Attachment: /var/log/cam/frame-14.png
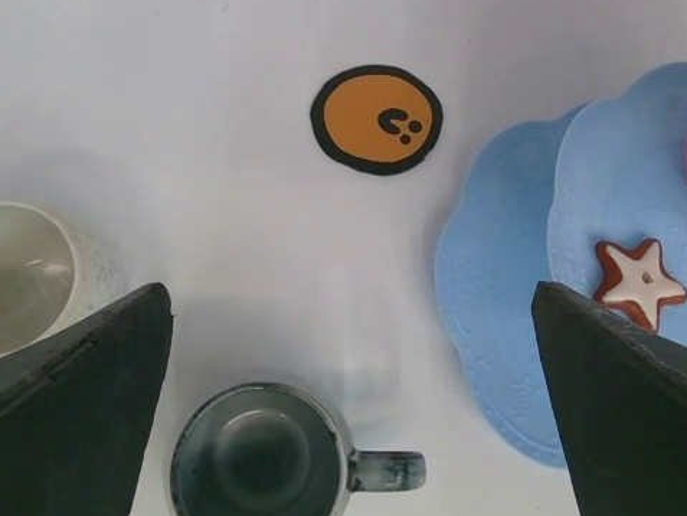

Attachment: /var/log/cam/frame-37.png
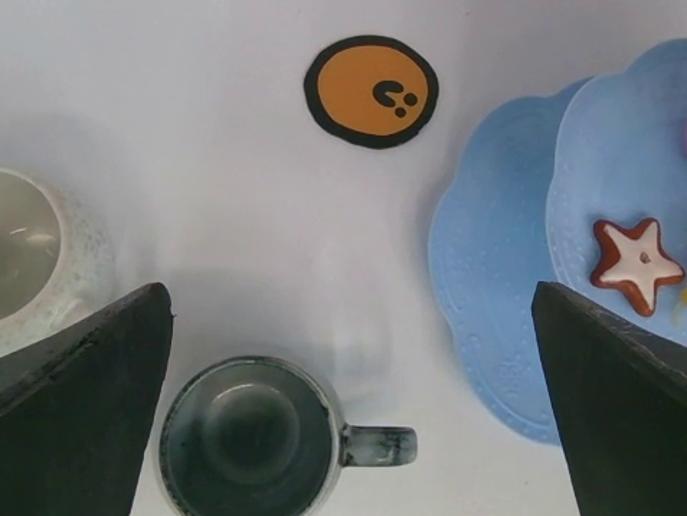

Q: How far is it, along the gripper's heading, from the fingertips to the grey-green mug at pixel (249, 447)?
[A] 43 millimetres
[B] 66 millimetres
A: A
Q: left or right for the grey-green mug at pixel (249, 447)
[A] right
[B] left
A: B
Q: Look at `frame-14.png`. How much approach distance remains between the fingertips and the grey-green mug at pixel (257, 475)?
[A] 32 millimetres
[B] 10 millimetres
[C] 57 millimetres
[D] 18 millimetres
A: A
